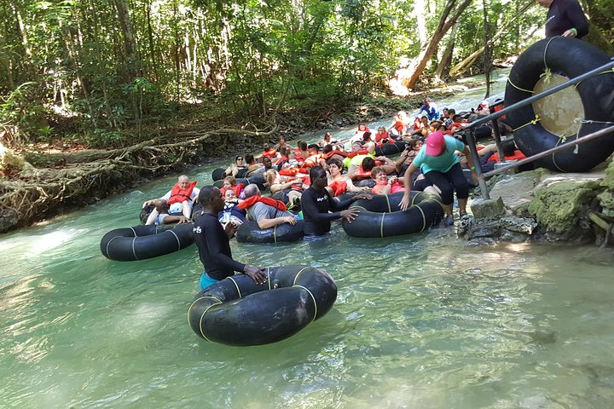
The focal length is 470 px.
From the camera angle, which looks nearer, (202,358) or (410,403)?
(410,403)

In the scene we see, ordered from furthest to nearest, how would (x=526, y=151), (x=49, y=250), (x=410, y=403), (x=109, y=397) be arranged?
(x=49, y=250) → (x=526, y=151) → (x=109, y=397) → (x=410, y=403)

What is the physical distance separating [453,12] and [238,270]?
27.6 metres

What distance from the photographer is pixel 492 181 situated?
23.0 feet

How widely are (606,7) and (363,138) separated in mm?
6424

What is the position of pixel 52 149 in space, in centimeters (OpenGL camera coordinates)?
(-781, 169, -1448)

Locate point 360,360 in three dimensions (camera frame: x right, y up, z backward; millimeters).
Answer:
(417, -1224, -3691)

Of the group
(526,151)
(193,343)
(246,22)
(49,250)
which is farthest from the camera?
(246,22)

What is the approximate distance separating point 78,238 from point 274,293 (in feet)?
24.2

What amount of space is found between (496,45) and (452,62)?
3137 millimetres

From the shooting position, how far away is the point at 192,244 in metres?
7.92

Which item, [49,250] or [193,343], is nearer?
[193,343]

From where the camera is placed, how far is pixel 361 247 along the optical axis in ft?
21.2

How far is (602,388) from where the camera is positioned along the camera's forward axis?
2.71 metres

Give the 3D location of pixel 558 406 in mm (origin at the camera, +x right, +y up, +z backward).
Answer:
(1440, -1161, -2705)

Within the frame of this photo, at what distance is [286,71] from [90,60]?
8.23 m

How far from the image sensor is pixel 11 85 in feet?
47.5

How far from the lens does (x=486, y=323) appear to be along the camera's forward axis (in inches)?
149

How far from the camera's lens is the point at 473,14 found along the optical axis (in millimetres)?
32406

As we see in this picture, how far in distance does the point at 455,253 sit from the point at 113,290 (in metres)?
4.54

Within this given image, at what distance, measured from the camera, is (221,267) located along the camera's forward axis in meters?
4.57

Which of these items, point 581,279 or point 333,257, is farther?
point 333,257

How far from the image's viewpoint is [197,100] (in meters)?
19.7
